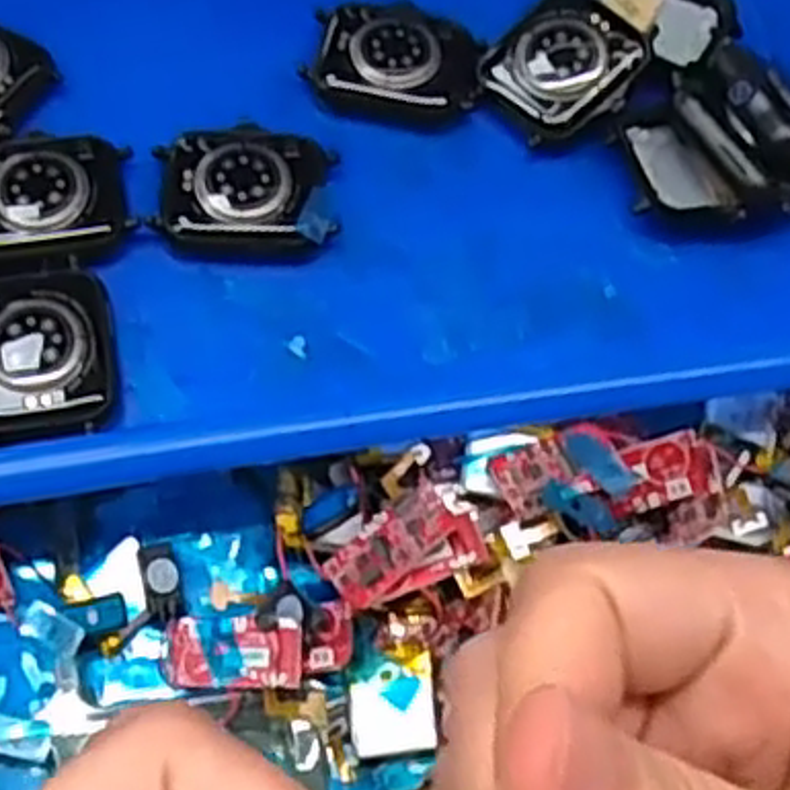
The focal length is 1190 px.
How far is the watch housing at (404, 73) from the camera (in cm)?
33.1
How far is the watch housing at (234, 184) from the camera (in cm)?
31.0
